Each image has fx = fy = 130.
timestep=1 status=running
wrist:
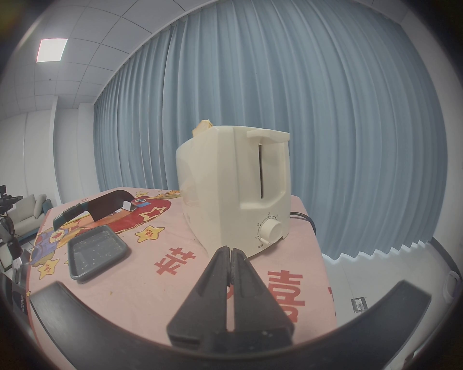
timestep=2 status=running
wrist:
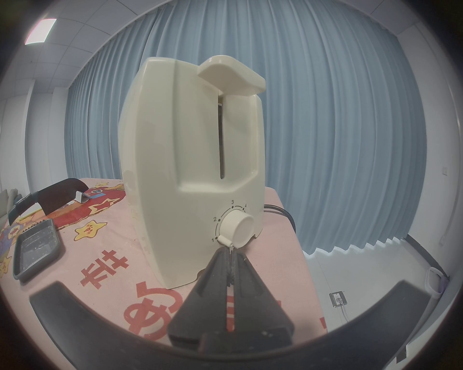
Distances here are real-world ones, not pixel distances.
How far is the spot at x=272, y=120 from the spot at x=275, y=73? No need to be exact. About 342 mm.
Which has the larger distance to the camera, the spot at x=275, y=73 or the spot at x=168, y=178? The spot at x=275, y=73.
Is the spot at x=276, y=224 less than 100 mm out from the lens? No.
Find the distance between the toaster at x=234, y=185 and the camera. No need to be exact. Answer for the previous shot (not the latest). About 121 mm.
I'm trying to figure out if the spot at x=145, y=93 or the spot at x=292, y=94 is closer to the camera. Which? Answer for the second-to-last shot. The spot at x=292, y=94.
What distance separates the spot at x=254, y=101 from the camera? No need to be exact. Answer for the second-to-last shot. About 813 mm.
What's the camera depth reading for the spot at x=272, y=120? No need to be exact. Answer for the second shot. About 758 mm.
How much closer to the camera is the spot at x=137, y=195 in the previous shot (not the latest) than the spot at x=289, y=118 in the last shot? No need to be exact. 216 mm.
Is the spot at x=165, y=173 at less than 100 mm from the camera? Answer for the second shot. Yes.
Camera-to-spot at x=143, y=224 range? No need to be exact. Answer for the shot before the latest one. About 243 mm.
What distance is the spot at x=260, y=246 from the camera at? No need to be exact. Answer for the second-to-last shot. About 146 mm.
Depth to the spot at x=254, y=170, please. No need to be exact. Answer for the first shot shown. About 136 mm.
